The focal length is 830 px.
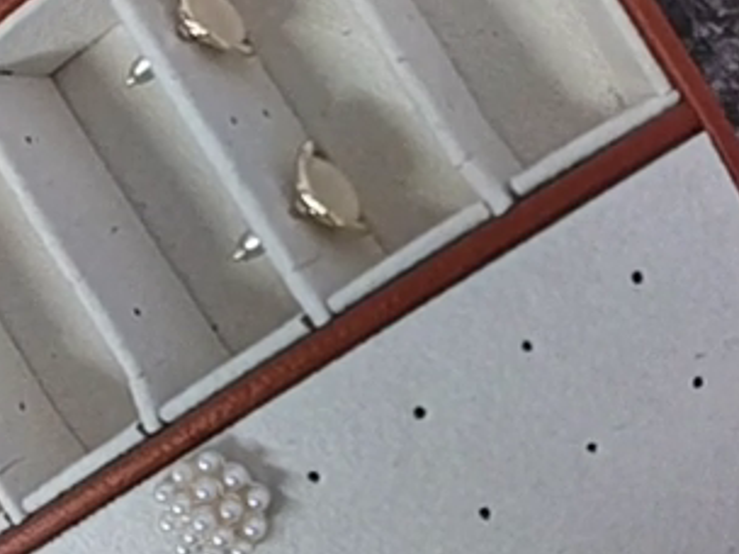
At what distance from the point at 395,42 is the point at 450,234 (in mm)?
23

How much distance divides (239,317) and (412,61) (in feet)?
0.144

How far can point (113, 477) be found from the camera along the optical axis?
0.098 meters

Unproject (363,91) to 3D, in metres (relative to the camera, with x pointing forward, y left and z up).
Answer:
(0.111, 0.001, 0.025)

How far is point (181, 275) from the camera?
11.4 centimetres

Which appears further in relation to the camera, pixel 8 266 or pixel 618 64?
pixel 8 266

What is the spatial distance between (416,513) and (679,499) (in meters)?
0.031

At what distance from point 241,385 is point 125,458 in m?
0.018

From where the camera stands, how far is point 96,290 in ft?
0.320

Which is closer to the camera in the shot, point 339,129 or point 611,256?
point 611,256

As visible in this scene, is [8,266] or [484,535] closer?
[484,535]

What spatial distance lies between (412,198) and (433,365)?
0.093 ft

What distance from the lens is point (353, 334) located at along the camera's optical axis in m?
0.094

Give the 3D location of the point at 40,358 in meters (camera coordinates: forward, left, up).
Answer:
(0.118, 0.050, -0.012)

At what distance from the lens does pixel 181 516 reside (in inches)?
3.60

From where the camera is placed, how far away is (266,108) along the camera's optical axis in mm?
107

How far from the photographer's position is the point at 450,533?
9.4cm

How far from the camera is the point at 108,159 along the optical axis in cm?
11.5

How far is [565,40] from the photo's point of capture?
107 millimetres

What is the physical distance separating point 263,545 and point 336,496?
0.011 metres

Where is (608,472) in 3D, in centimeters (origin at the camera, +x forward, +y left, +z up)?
(9.1, -2.7, -2.2)
